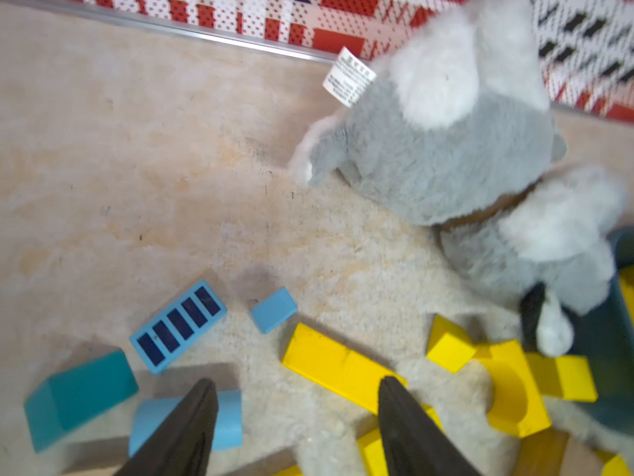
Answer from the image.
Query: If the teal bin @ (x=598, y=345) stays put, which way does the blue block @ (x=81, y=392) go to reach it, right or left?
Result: Right
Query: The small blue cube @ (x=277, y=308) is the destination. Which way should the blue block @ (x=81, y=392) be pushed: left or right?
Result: Right
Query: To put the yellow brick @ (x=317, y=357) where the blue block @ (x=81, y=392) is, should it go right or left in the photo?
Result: Left
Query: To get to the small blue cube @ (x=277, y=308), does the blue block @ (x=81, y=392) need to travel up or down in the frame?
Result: Up
